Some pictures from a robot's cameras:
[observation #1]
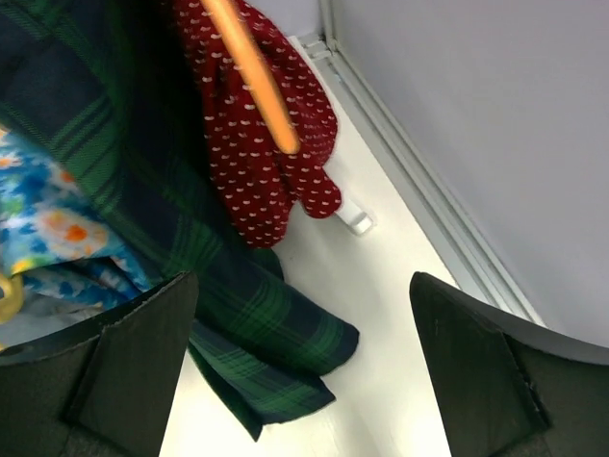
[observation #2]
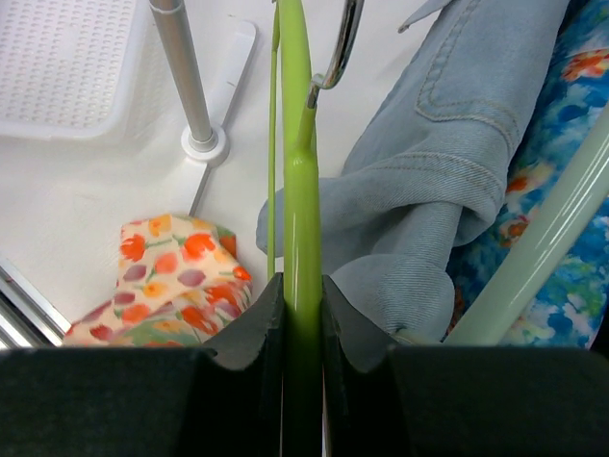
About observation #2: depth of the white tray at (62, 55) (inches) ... 19.6
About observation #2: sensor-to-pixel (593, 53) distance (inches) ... 8.1
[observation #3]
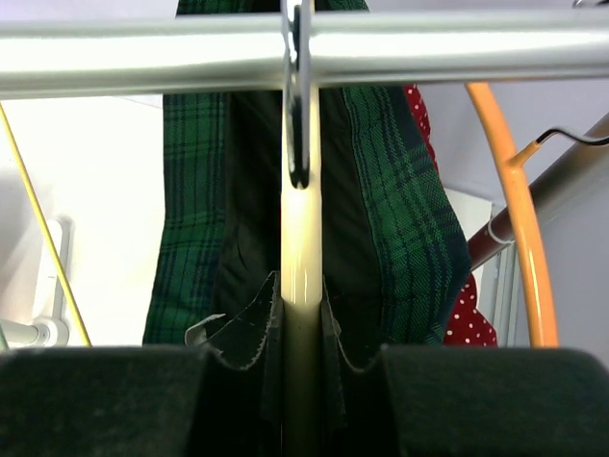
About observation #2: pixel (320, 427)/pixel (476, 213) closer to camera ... pixel (320, 427)
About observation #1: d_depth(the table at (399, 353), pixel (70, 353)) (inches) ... 15.0
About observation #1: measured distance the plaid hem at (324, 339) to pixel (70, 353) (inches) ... 10.5
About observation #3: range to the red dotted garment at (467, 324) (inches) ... 10.4
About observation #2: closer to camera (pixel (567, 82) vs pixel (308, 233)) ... pixel (308, 233)
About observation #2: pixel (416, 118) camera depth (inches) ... 7.9
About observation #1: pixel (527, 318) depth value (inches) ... 18.0
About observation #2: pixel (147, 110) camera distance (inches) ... 19.5
